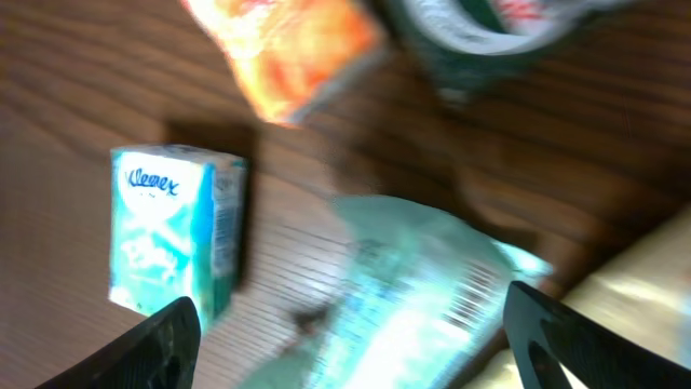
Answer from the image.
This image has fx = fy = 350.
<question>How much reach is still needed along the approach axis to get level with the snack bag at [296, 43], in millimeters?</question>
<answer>Approximately 56 mm.</answer>
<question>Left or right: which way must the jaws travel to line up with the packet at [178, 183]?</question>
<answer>Left.</answer>
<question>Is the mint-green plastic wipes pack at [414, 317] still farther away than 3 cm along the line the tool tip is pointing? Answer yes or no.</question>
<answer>No.</answer>
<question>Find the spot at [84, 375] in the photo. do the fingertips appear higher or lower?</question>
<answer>Higher.</answer>
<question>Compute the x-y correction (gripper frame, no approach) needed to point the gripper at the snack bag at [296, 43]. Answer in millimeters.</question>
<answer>Left 16 mm and up 68 mm.</answer>
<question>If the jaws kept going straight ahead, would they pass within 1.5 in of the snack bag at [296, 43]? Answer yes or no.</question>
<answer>No.</answer>
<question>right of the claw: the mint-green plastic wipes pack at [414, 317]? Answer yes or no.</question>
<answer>Yes.</answer>
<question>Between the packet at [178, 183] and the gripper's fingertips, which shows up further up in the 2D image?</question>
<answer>The packet at [178, 183].</answer>
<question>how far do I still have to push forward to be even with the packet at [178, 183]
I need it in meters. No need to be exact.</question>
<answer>Approximately 0.06 m.</answer>
